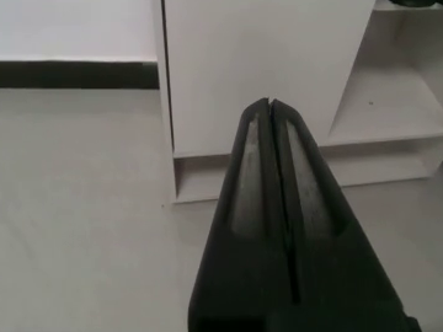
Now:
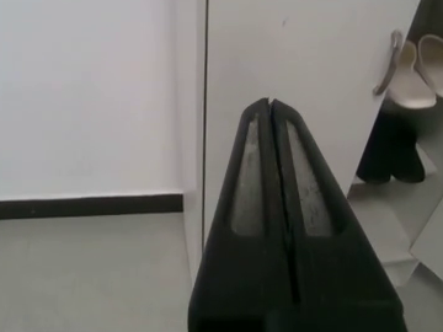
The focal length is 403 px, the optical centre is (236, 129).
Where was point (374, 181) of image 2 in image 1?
[410, 3]
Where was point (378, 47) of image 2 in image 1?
out of view
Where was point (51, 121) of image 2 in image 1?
out of view
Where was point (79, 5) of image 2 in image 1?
out of view
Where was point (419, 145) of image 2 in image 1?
out of view
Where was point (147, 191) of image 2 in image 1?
[118, 57]
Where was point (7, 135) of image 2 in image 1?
out of view
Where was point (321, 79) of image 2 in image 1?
out of view
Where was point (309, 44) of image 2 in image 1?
out of view
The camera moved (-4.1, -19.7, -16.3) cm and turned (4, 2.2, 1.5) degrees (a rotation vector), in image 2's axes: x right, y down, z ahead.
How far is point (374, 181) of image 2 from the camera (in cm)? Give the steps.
In image 1: (410, 3)
Lens distortion: small
With the camera's turn undone = (410, 3) rotated by (-4, -2.2, -1.5) degrees = (386, 31)
Shift in y = 31 - 181 = -150 px
Pixels from centre = 31 - 129 = -98 px
Depth = (focal length * move down - pixels from centre * move ahead) / shift = (403 * (-19.7) - (-98) * (-16.3)) / (-150) = (-7939.1 - 1597.4) / (-150) = -9536.5 / (-150) = 63.6 cm
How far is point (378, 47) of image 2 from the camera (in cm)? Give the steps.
In image 1: out of view, so can't triangulate
Depth: about 39.6 cm
